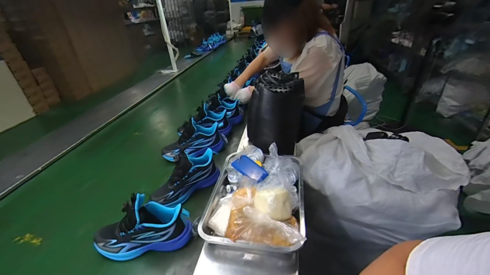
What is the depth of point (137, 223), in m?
0.54
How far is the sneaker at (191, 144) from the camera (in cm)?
92.9
